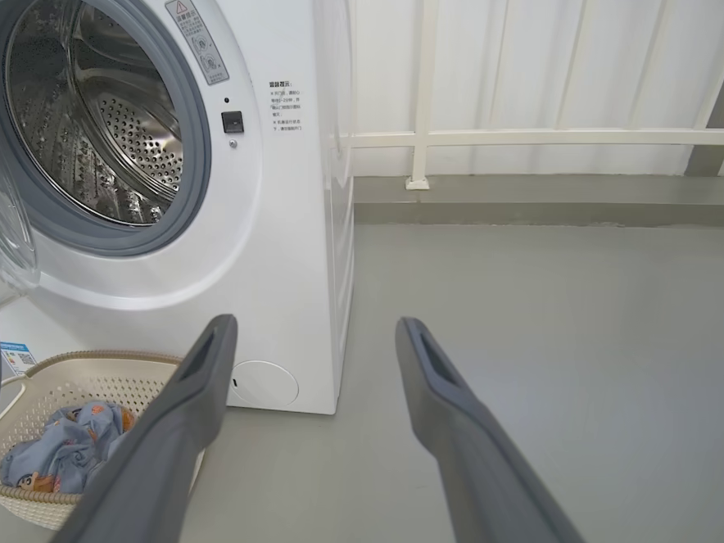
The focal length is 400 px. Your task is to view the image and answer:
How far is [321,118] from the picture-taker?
396 mm

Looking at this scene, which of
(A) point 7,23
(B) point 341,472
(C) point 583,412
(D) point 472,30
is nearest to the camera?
(A) point 7,23

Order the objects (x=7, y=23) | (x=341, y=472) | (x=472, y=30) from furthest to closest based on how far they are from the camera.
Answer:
(x=472, y=30)
(x=341, y=472)
(x=7, y=23)

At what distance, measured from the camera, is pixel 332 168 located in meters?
0.474

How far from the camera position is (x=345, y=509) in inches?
20.52

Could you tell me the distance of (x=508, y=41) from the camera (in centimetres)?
110.4

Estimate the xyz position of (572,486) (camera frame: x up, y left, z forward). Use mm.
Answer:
(-273, -266, 557)

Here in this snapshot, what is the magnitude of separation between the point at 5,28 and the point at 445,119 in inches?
42.71

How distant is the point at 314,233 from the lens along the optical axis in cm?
44.8

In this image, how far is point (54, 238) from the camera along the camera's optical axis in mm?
481

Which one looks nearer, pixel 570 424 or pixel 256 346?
pixel 256 346

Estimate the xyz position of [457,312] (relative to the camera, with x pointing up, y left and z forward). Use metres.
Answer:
(-0.084, -0.192, 0.876)

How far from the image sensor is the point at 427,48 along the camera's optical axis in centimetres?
108.2

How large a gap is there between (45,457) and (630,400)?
0.836 metres

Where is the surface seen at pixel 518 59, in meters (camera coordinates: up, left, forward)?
(0.574, -0.418, 1.140)

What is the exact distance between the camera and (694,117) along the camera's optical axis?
3.865 ft

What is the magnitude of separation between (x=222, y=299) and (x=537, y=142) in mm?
1064

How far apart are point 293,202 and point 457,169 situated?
3.469 ft

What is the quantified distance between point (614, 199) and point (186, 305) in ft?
3.782

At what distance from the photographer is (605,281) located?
0.970 metres

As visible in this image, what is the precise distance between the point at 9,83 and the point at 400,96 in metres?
0.977

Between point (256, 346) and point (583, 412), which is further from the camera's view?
point (583, 412)

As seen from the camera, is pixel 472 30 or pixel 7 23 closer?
pixel 7 23
